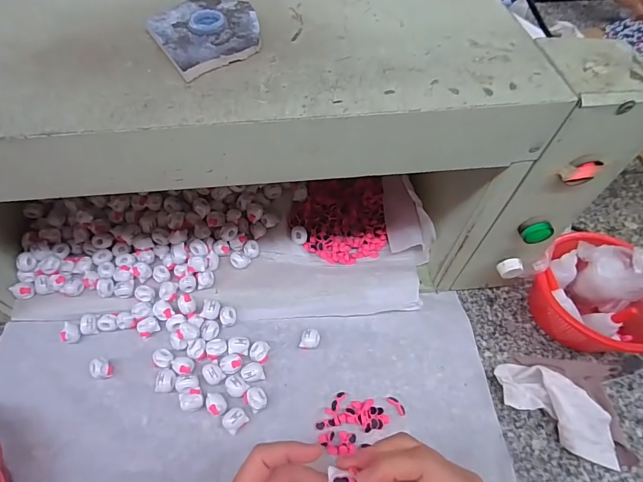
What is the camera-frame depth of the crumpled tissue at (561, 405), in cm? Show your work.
Opposite edges: (493, 373), (620, 466)
Actual size across the line of sight ≈ 17.1 cm
Size in pixels = √((620 - 493)² + (466 - 373)²) = 157 px
Focal length ≈ 370 px
Distance = focal length · actual size / size in pixels = 370 · 17.1 / 157 = 40.3 cm
